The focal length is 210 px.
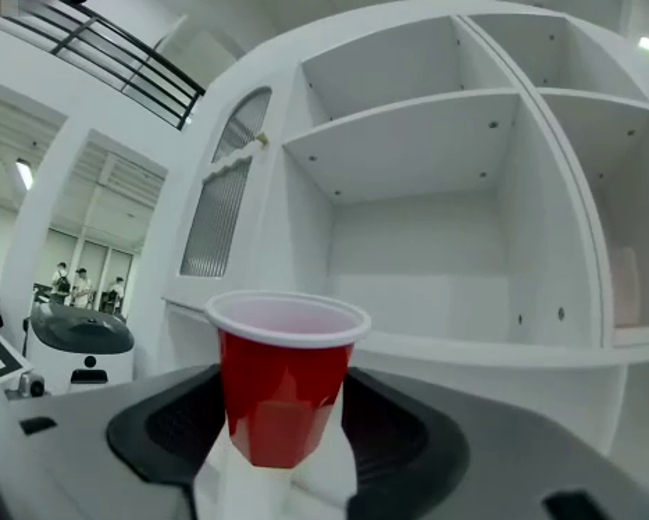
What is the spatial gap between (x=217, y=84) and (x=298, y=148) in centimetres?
243.8

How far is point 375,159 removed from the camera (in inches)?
14.97

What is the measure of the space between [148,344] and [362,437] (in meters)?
1.33

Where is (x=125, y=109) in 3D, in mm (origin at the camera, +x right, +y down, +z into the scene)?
(-1609, -1353, 1074)

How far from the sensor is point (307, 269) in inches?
16.67

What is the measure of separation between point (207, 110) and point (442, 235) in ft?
7.05

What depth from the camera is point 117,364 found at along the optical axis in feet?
1.96

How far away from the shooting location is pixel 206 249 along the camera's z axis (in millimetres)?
362

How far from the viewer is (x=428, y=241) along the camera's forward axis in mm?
440

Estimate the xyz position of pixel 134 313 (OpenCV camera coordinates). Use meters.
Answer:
(-1.343, 0.384, 1.091)

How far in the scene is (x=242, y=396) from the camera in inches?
2.65

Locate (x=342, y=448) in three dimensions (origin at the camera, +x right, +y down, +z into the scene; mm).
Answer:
(59, 412, 374)

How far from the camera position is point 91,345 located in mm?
498

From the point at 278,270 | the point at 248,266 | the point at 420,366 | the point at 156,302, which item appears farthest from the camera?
the point at 156,302

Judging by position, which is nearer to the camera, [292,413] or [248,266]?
[292,413]

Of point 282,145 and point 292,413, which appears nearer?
point 292,413

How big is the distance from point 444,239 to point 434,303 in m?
0.13

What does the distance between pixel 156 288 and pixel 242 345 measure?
1.33 metres

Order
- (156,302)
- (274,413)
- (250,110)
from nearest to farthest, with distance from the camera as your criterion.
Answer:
(274,413), (250,110), (156,302)

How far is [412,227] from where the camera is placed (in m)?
0.46

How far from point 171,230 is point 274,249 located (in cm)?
115.8

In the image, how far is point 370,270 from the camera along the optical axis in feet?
1.57

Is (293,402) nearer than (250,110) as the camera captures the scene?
Yes
